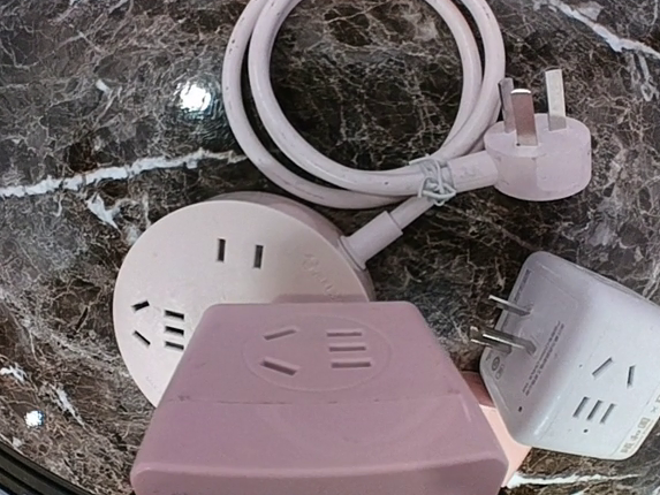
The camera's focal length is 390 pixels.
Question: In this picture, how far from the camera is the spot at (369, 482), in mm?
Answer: 49

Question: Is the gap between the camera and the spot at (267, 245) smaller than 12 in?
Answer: yes

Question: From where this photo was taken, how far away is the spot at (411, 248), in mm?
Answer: 149

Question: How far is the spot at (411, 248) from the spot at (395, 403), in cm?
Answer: 9.2

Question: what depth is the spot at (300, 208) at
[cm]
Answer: 13.5

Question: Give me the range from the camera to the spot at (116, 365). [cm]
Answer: 17.4

